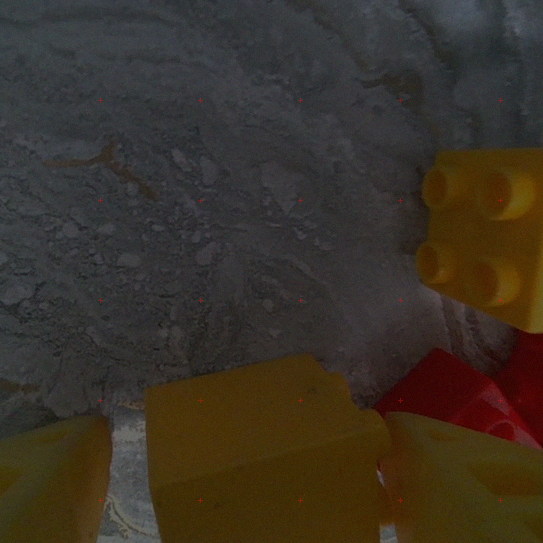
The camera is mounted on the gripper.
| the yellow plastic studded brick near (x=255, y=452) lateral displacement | 0.2 centimeters to the right |
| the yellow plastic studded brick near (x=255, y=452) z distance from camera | 7.2 centimeters |
